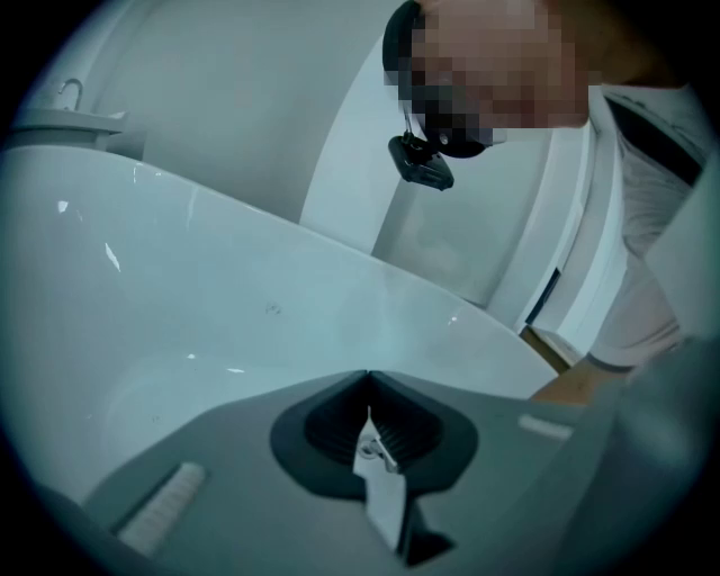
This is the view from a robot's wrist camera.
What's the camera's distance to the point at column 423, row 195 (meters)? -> approx. 0.547 m
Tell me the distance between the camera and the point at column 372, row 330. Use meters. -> approx. 0.439 m
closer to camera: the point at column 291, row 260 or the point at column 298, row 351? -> the point at column 291, row 260
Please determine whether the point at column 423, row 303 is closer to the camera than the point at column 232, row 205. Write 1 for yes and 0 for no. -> 0
